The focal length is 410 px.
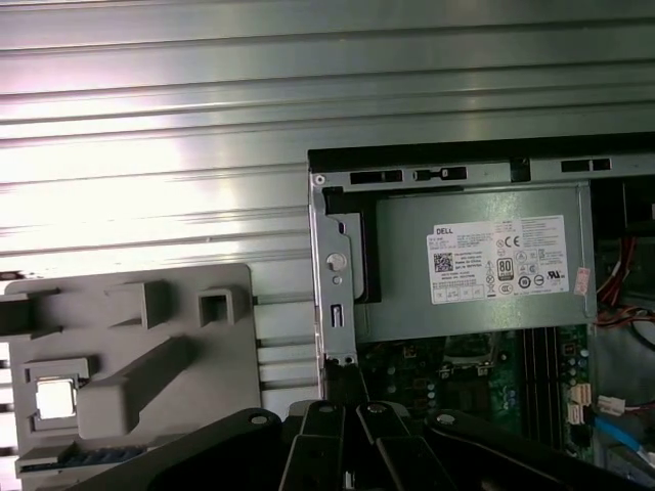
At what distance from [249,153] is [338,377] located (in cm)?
26.5

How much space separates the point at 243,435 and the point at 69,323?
33.7cm

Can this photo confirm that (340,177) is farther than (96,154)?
No

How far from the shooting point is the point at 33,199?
36.5 centimetres

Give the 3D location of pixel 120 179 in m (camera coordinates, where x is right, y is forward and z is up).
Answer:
(-0.187, 0.367, 0.067)

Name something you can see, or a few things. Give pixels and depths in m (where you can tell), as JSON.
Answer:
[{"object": "grey tray", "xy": [220, 409]}, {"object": "cpu", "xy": [56, 399], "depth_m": 0.347}]

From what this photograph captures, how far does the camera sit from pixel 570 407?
14.35 inches

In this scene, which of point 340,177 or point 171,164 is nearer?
point 340,177

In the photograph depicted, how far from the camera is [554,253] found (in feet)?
0.73

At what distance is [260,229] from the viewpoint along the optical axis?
37.2cm

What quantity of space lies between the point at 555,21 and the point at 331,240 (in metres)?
0.35

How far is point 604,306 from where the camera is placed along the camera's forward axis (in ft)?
1.08

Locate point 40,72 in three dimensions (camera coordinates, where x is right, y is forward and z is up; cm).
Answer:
(-25.8, 36.3, 16.4)

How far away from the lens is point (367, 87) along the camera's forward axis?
0.37m

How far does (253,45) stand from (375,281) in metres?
0.28

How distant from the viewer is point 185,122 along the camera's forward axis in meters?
0.37

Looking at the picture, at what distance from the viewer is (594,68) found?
0.38 m
